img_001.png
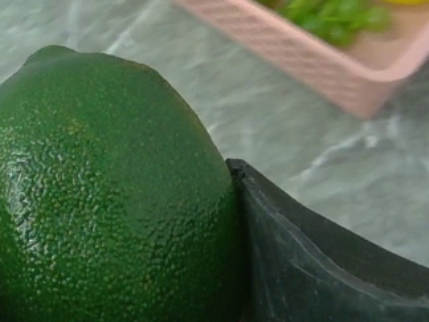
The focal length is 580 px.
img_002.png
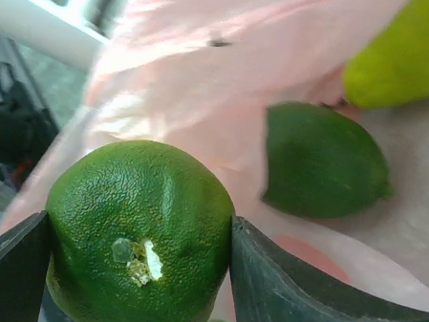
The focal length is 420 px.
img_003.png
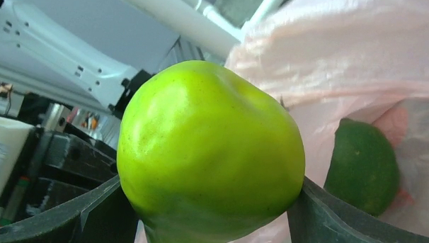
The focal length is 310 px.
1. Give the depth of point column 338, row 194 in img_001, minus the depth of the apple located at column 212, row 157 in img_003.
29.7 centimetres.
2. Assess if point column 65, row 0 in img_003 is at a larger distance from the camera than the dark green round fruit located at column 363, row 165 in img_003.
Yep.
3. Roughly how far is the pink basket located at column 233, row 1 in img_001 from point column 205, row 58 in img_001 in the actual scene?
Approx. 8.3 centimetres.
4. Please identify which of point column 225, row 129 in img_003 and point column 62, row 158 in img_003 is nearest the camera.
Point column 225, row 129 in img_003.
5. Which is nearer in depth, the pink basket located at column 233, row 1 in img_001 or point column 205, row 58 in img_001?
The pink basket located at column 233, row 1 in img_001.
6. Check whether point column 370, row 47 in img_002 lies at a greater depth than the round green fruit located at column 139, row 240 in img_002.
Yep.
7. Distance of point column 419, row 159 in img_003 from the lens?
Approx. 24.9 centimetres.
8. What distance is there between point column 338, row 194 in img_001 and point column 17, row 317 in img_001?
Approx. 31.0 centimetres.
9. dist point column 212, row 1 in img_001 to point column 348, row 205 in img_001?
Approx. 16.1 centimetres.
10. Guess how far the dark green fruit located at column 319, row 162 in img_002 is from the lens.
Approx. 22.8 centimetres.
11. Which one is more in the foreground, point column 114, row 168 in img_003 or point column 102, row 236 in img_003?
Point column 102, row 236 in img_003.
